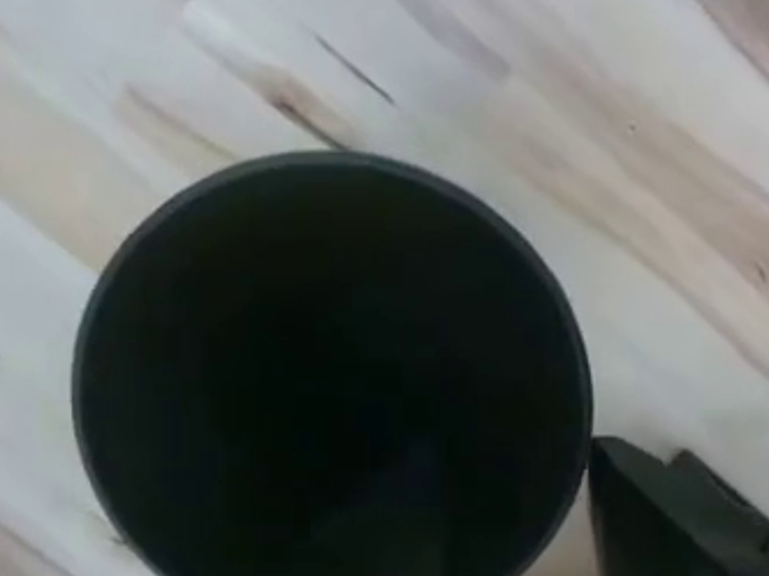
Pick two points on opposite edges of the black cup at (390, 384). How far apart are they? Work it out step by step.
True size ≈ 7.5 cm
Endpoints: (75, 364), (588, 398)
Apparent size = √((588 - 75)² + (398 - 364)²) = 514 px
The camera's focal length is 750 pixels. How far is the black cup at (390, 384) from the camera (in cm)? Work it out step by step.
Depth = focal length × true size / apparent size = 750 × 7.5 / 514 = 10.9 cm
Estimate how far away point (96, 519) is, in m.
0.260
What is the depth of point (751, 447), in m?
0.248
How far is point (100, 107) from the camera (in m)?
0.227
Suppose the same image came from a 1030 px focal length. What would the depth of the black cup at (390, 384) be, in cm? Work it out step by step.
Depth = focal length × true size / apparent size = 1030 × 7.5 / 514 = 15.0 cm
